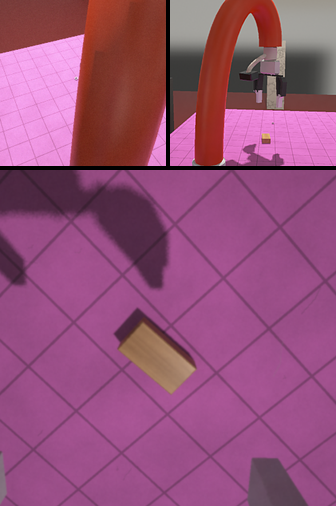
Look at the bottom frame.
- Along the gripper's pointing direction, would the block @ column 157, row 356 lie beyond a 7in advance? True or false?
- False.
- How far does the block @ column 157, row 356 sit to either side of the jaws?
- Roughly 0.4in to the right for the block @ column 157, row 356.
